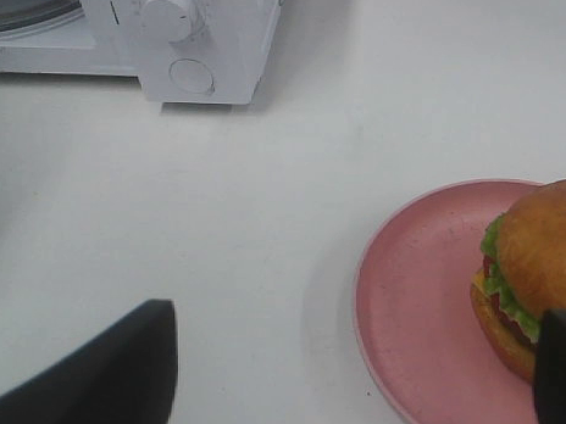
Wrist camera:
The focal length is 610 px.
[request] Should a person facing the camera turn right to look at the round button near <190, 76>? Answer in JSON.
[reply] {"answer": "yes"}
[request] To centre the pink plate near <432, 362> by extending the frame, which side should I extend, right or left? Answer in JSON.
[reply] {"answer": "right"}
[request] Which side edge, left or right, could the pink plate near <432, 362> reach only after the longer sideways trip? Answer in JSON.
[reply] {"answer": "left"}
